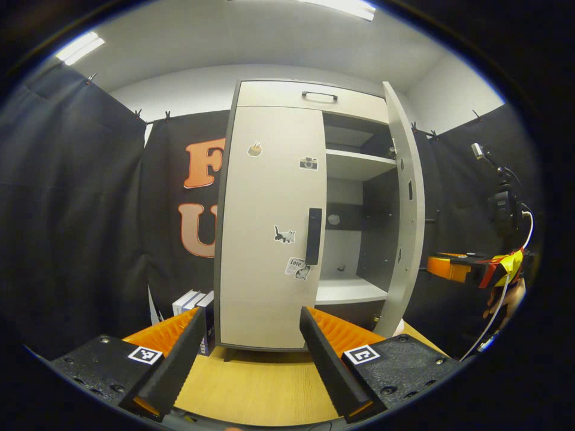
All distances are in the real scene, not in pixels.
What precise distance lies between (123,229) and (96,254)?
0.24m

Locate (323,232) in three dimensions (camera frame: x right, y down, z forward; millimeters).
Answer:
(89, 47, 467)

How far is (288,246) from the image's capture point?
1.510ft

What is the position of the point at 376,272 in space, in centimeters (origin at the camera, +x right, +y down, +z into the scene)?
(33.2, 22.6, 61.9)

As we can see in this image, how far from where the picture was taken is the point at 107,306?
0.51 meters

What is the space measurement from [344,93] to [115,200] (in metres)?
1.13

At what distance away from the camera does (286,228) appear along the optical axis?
18.15 inches

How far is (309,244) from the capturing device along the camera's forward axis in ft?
1.42

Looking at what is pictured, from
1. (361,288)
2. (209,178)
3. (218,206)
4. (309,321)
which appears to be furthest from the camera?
(209,178)

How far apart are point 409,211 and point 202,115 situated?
1.21 meters

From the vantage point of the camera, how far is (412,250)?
1.419 feet

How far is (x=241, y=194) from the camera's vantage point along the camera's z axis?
0.45 m

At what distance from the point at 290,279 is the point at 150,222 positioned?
2.911ft

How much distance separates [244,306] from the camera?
450 mm

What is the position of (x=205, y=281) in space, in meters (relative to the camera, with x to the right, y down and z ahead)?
(-0.438, 0.415, 0.928)

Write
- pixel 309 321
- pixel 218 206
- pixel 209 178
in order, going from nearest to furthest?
pixel 309 321 → pixel 218 206 → pixel 209 178

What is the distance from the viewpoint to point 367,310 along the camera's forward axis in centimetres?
53.9

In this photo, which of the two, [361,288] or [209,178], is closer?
[361,288]

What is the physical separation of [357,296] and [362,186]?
0.52 metres

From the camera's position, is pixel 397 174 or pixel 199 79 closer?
pixel 397 174

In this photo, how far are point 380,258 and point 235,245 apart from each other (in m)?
0.49

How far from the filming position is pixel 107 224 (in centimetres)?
60.5
